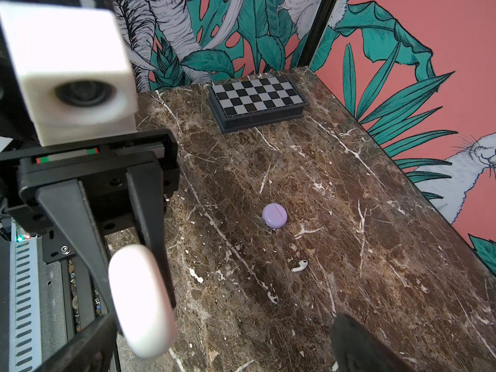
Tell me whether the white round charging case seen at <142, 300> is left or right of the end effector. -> Left.
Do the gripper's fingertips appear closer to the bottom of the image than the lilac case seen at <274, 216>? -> Yes.
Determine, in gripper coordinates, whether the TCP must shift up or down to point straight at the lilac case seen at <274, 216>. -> Down.
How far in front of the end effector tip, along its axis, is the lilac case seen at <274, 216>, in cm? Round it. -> About 31 centimetres.
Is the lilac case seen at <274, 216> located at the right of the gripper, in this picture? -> Yes.
